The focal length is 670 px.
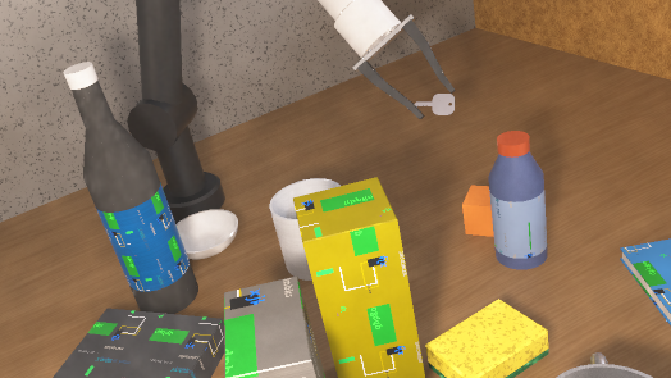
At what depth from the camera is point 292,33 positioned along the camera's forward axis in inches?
46.31

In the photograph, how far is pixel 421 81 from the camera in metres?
1.20

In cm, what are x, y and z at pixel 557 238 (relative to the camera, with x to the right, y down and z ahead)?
(23.9, 5.4, 76.7)

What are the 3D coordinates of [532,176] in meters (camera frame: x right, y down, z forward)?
(0.189, -0.013, 0.683)

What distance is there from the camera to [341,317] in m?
0.54

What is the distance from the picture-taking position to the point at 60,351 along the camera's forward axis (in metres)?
0.75

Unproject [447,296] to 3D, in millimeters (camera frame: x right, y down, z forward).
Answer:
(114, 112, 718)

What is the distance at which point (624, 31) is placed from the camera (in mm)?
1060

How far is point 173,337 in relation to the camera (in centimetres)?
68.4

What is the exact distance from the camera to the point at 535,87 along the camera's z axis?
1.09m

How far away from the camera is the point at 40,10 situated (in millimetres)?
959

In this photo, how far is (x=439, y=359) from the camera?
612mm
